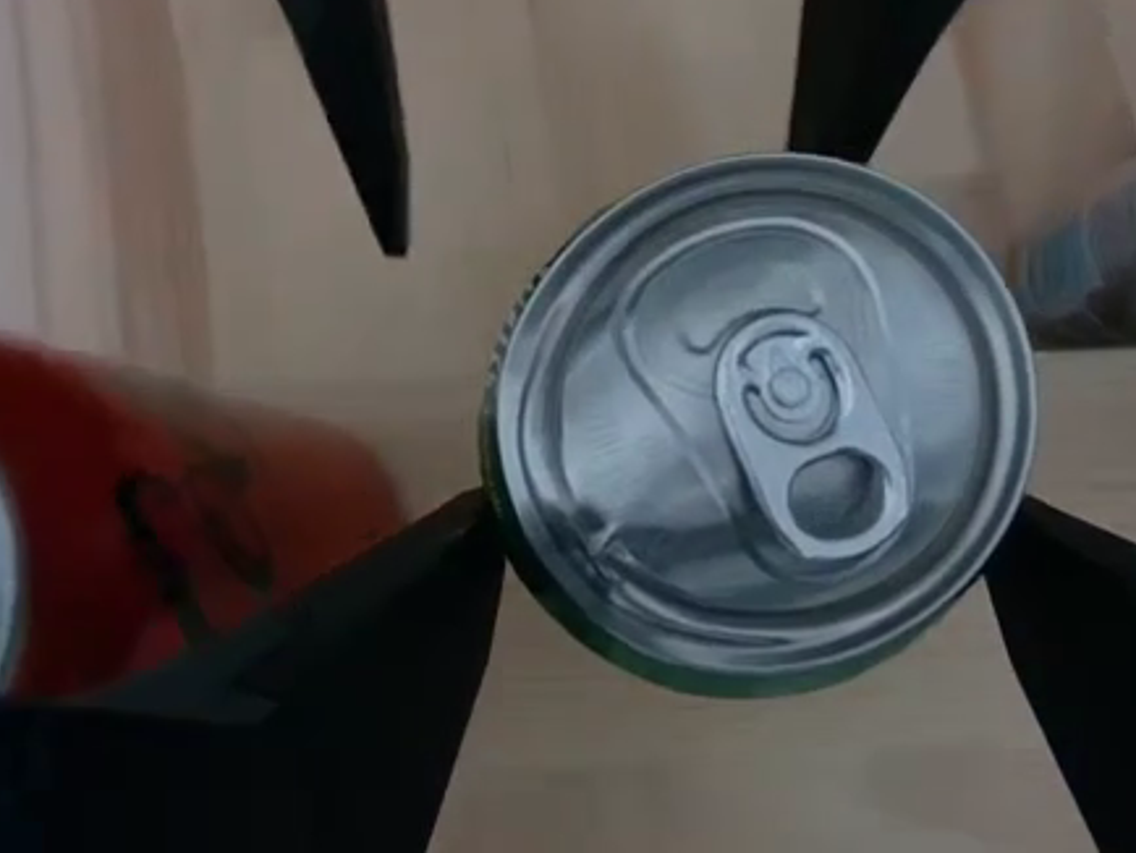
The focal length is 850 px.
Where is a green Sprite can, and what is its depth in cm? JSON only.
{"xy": [760, 404], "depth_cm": 8.8}
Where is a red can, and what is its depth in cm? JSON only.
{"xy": [85, 508], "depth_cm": 9.3}
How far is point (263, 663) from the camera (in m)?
0.063
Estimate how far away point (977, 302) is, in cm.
9.3
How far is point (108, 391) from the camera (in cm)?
10.8
